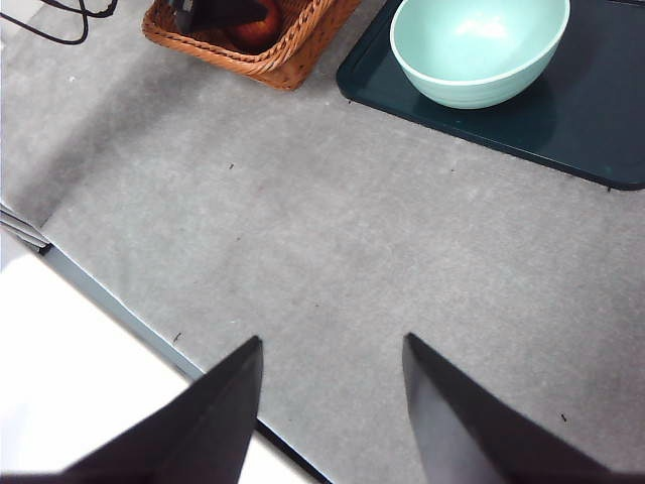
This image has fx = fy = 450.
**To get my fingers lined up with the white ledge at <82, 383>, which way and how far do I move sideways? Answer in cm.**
left by 20.5 centimeters

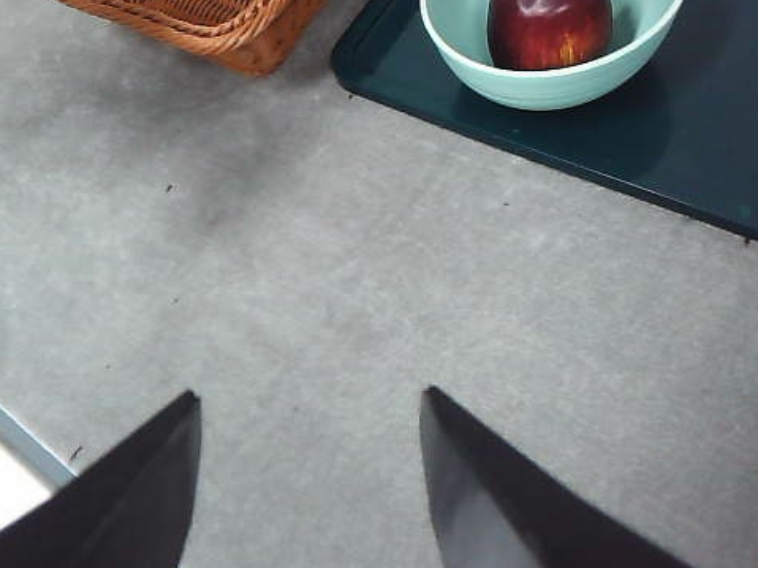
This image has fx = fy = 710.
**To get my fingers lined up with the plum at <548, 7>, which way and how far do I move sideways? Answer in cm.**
right by 11.0 centimeters

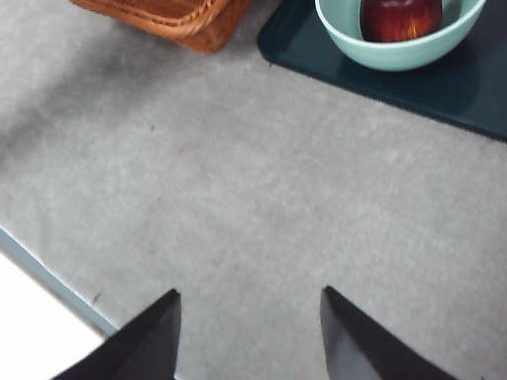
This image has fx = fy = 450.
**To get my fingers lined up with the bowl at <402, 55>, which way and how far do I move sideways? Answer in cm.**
right by 10.3 centimeters

